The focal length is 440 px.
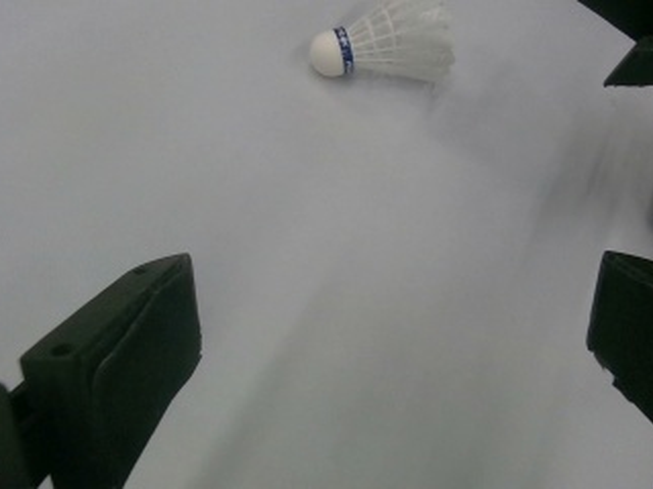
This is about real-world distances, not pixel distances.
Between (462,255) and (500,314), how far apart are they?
1.51 inches

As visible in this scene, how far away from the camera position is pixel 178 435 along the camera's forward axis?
0.606ft

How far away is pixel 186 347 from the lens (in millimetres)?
89

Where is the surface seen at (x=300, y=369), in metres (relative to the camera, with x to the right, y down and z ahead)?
(-0.011, 0.058, 0.205)

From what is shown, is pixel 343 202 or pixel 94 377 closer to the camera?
pixel 94 377

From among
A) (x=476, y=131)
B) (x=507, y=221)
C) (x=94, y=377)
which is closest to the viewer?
(x=94, y=377)

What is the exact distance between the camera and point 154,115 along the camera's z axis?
0.783 ft

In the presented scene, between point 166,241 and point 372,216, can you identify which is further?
point 372,216

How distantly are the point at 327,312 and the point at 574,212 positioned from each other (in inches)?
6.98

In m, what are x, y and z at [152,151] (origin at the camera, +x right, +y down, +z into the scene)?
(-0.089, -0.047, 0.230)

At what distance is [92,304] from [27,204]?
0.166m

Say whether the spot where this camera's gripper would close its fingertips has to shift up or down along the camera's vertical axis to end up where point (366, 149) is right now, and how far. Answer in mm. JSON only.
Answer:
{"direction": "up", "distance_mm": 63}

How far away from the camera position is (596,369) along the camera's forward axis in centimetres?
23.6

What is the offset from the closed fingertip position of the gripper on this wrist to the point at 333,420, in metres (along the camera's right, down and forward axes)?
(-0.012, 0.072, 0.086)

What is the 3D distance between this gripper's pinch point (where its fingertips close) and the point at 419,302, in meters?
0.123

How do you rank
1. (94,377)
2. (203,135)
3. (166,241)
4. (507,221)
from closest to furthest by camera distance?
(94,377) < (166,241) < (203,135) < (507,221)

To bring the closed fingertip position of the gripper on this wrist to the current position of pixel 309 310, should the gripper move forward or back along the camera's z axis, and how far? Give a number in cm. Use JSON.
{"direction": "forward", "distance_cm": 10.3}

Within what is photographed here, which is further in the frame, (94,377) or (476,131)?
(476,131)

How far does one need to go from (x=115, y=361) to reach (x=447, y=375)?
0.183 meters

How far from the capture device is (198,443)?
0.185 m

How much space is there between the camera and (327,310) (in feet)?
0.714

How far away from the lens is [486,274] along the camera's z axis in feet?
0.803

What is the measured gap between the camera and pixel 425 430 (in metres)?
0.205

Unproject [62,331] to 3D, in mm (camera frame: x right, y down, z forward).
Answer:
(-40, 13, 68)

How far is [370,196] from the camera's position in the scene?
24.8 cm

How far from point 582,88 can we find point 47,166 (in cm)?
35.0

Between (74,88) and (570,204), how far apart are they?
0.972 ft
